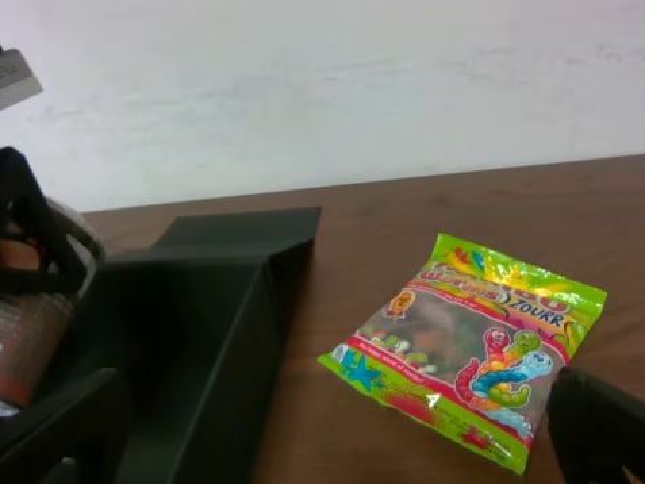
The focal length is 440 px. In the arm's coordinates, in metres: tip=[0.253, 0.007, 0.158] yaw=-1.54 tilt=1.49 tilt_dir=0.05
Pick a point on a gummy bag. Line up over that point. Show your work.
Gummy bag: pixel (455, 356)
Where the gripper would land: below the image
Gap right in the image ≈ 0.059 m
Gap up in the image ≈ 0.149 m
Image right, in the arm's axes = (cos(yaw), sin(yaw)) = (cos(-1.54), sin(-1.54)) = (0.031, -1.000)
Image up, in the arm's axes = (-sin(yaw), cos(yaw)) = (1.000, 0.031)
Move = gap right · image right + gap up · image up = 0.059 · (0.031, -1.000) + 0.149 · (1.000, 0.031) = (0.151, -0.054) m
New position = tip + move = (0.253, 0.007) + (0.151, -0.054) = (0.404, -0.047) m
Length of the move = √(0.151² + (-0.054)²) = 0.160 m
Lined up before the move (within 0.02 m)? 0.160 ≥ 0.02, so no
